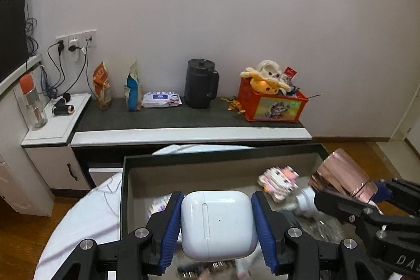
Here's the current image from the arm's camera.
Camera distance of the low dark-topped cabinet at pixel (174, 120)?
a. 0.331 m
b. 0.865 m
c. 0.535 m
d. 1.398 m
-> b.
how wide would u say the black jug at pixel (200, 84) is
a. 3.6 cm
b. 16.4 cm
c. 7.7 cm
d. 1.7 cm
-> b.
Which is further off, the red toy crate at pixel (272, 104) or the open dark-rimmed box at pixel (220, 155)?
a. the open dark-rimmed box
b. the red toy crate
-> b.
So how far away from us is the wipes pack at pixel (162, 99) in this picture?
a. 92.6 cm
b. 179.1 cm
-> a.
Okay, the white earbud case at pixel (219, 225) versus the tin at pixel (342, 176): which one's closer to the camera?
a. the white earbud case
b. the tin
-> a.
